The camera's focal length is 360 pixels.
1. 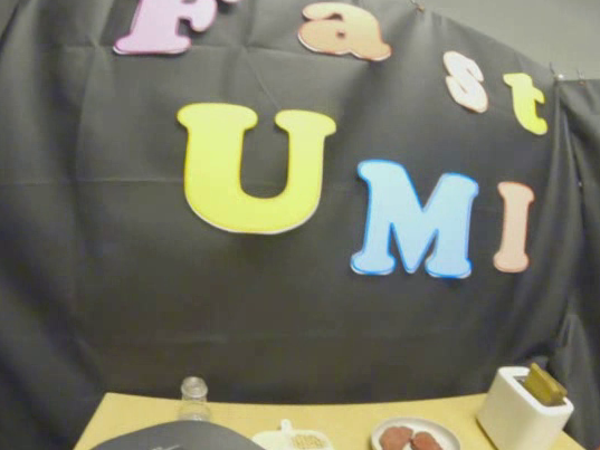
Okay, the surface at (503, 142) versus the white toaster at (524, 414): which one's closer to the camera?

the white toaster at (524, 414)

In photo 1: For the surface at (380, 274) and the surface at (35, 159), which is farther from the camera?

the surface at (380, 274)

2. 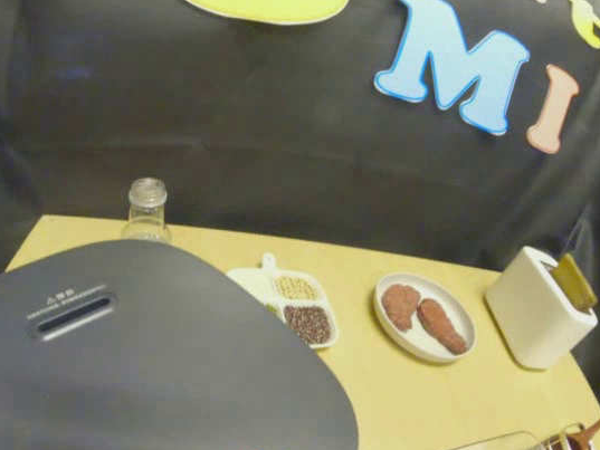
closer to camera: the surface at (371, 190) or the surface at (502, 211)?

the surface at (371, 190)

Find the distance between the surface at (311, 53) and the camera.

21.8 inches

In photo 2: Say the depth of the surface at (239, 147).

24.3 inches

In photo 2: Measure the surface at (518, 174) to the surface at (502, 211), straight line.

5.0 inches

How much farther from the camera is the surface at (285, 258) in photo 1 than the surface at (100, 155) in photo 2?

10.1 inches

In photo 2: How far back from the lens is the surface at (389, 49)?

23.0 inches

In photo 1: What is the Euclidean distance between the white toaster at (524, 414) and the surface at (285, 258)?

27.1 inches

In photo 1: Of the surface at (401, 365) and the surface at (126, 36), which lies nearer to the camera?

the surface at (126, 36)

